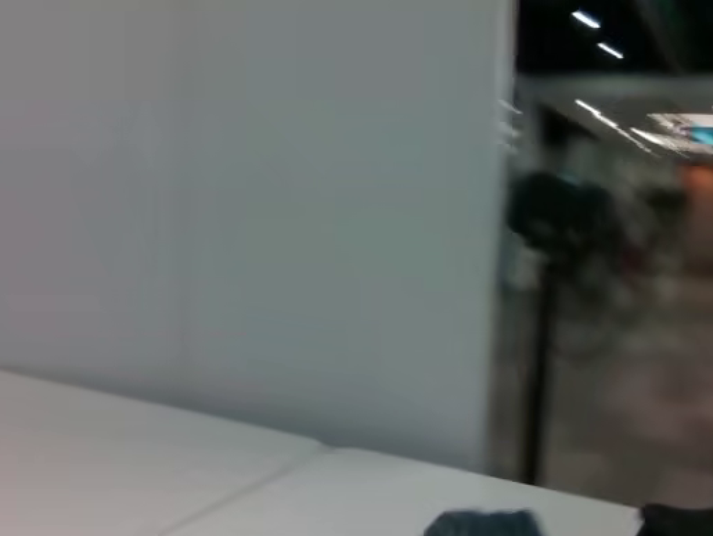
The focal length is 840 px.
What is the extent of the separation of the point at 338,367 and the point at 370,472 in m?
0.18

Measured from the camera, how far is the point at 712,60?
454.7 cm

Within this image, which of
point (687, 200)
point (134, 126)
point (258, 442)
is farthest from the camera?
point (687, 200)

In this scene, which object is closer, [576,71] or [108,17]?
[108,17]

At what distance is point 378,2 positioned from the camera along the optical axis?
0.94m

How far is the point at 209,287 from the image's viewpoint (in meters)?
1.06

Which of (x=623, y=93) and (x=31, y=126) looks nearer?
(x=31, y=126)

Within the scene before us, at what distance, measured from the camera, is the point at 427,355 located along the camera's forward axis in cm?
94.7

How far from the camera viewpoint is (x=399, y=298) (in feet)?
3.14

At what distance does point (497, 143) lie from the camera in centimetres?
90.1

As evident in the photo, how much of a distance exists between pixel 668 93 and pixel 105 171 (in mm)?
4147

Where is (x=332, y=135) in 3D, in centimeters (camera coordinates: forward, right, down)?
(97.5, -2.7, -15.4)

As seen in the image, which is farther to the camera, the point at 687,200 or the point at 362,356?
the point at 687,200

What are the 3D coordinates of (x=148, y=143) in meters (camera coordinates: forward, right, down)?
(1.079, -0.268, -0.161)

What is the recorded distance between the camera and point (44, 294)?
116.5cm

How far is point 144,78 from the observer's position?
3.522ft

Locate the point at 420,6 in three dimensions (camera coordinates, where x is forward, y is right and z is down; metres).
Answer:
(0.923, 0.069, -0.286)

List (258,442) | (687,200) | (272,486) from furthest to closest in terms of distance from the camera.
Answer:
1. (687,200)
2. (258,442)
3. (272,486)

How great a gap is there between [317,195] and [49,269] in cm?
42.6

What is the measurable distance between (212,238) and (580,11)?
4.21m

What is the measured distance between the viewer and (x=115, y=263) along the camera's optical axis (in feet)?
3.65

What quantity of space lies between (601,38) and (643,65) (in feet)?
0.90

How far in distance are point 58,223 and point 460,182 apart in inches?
22.41
